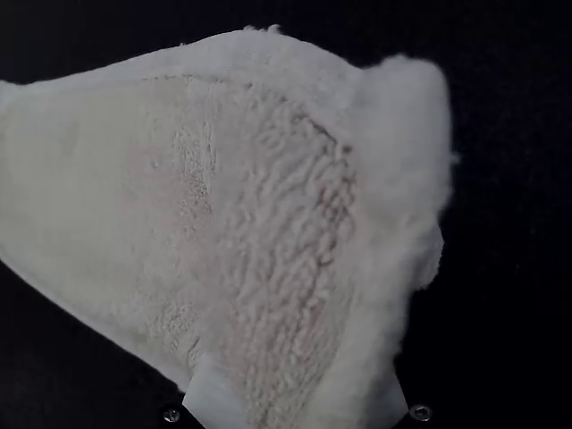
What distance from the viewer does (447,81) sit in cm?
14.8

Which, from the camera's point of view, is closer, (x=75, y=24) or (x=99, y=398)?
(x=99, y=398)

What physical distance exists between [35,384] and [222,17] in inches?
8.35

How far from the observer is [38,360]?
22.3cm

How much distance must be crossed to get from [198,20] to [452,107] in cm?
12.9

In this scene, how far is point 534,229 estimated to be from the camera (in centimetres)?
12.8

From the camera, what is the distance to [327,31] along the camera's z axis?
0.171 m

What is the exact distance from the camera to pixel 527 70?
13.6 centimetres

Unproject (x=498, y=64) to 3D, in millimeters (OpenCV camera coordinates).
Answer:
(68, -52, 142)

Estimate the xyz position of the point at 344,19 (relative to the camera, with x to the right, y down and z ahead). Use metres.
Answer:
(0.019, -0.076, 0.168)

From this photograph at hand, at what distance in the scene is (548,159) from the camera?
0.424 ft

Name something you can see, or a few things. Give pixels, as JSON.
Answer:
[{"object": "towel", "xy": [259, 206]}]

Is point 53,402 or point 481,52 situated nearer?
point 481,52

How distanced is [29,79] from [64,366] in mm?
219

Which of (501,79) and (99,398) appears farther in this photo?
(99,398)

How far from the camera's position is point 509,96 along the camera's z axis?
0.138 metres

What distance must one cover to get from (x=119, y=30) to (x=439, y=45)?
18.4cm

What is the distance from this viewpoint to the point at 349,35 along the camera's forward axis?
0.166 metres
